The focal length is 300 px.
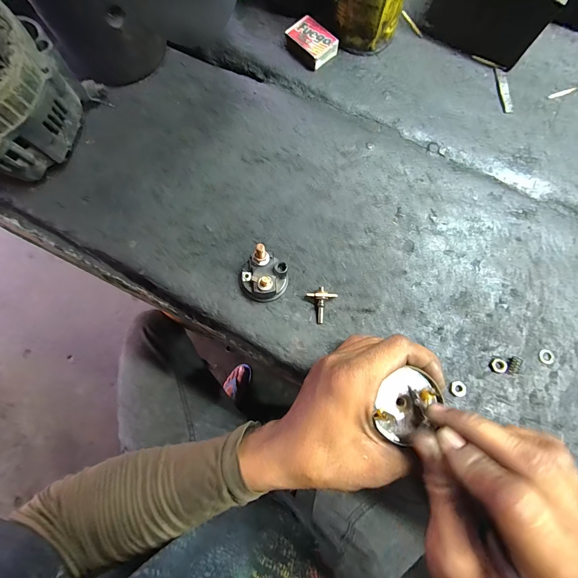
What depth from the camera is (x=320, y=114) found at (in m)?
0.340

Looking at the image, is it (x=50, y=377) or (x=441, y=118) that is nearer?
(x=441, y=118)

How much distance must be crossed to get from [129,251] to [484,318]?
14.43 inches

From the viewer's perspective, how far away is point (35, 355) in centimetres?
109.5

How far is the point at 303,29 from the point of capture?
13.34 inches

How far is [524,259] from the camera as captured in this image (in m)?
0.307

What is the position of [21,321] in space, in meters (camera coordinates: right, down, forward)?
(-1.035, 0.127, 1.141)

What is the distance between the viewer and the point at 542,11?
0.970 ft

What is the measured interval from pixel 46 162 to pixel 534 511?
0.473m

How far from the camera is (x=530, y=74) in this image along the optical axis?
1.161 feet

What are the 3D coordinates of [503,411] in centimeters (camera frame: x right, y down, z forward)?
(19.7, 11.3, 27.1)

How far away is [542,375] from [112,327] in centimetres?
125.5

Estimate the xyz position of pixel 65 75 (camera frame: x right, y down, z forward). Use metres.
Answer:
(-0.222, -0.211, 0.292)

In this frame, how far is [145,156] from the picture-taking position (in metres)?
0.334

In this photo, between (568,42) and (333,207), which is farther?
(568,42)

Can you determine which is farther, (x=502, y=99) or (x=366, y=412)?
(x=502, y=99)

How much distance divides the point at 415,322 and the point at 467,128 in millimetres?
232

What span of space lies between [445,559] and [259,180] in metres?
0.338

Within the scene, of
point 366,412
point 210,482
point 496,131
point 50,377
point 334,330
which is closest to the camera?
point 366,412

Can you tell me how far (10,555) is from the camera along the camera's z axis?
0.656ft

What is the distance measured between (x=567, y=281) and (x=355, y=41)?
350mm

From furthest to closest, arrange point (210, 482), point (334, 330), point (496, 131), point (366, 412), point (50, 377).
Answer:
point (50, 377) > point (496, 131) > point (334, 330) > point (210, 482) > point (366, 412)

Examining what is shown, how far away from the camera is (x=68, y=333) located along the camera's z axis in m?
1.105
